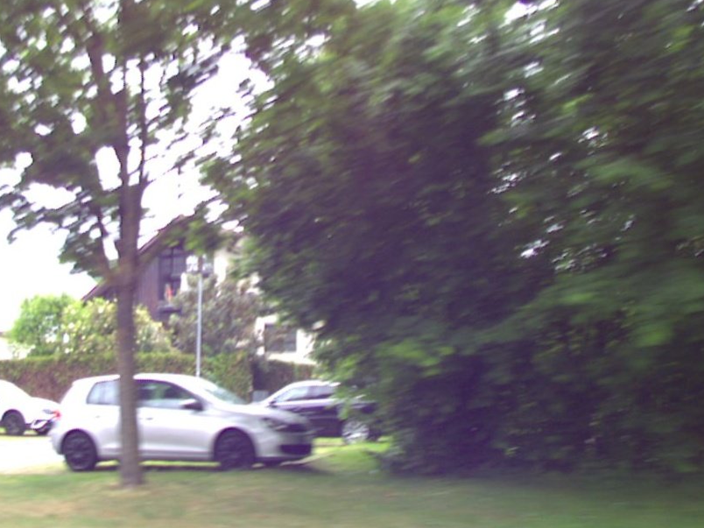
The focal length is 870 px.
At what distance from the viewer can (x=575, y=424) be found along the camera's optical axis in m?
11.9

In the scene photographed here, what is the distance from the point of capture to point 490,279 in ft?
39.3

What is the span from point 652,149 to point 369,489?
15.2ft

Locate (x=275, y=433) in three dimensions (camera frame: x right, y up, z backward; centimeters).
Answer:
(-107, -230, -1205)

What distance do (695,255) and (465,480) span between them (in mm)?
4042

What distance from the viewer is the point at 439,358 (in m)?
9.85

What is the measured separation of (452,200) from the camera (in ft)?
35.5

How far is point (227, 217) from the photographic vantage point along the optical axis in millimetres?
11652

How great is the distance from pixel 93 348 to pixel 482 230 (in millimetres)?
29263

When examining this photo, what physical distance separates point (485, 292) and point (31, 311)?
3447 cm

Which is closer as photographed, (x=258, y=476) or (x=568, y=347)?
(x=258, y=476)

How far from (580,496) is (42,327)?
119 feet

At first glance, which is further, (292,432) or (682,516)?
(292,432)

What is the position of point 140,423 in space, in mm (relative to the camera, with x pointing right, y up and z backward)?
(-2538, -1846, -10173)

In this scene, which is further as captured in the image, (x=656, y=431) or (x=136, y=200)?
(x=656, y=431)

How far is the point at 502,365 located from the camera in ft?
38.3

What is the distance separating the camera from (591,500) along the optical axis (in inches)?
386

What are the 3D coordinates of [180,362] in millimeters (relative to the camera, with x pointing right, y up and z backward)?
(-7309, -4002, -36508)

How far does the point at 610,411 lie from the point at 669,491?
5.17ft

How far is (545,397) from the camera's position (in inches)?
460

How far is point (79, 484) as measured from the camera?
10171 millimetres

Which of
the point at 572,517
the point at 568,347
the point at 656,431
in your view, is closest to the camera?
the point at 572,517

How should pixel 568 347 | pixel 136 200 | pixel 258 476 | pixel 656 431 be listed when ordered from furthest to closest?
1. pixel 568 347
2. pixel 656 431
3. pixel 258 476
4. pixel 136 200
